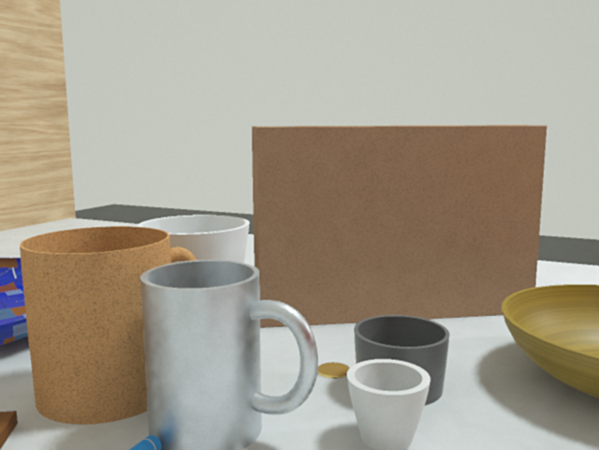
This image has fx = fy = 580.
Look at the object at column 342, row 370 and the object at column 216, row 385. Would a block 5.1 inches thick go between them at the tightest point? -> no
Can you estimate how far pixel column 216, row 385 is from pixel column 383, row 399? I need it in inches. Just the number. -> 3.4
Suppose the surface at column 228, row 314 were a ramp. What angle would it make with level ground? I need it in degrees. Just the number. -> 90
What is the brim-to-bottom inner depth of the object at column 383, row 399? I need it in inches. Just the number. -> 1.4
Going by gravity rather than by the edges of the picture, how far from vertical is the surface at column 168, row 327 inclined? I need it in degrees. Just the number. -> 0
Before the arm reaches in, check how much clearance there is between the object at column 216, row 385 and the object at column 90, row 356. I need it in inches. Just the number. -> 0.4
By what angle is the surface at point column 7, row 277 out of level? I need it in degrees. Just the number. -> 31
